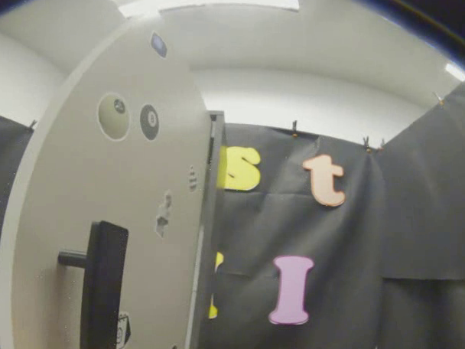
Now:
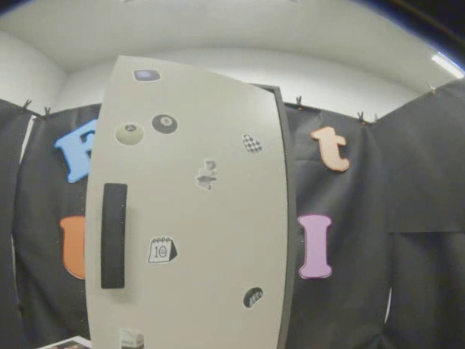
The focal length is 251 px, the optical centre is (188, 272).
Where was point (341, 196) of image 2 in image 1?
[330, 235]
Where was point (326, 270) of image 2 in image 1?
[301, 317]
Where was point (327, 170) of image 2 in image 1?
[317, 205]
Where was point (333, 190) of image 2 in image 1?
[322, 228]
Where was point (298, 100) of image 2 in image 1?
[294, 125]
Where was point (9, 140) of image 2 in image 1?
[14, 157]
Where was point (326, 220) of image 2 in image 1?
[307, 261]
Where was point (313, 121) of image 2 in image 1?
[308, 149]
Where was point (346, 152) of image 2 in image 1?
[342, 184]
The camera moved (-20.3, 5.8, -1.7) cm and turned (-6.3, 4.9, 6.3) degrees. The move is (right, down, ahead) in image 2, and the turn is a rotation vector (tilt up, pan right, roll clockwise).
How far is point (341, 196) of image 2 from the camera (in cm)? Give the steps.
Match in image 1: (330, 235)
Lens distortion: too large to triangulate
Depth by eye ≈ 85.3 cm
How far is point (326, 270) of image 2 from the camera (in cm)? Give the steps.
Match in image 1: (301, 317)
Lens distortion: too large to triangulate
Depth by eye ≈ 90.1 cm
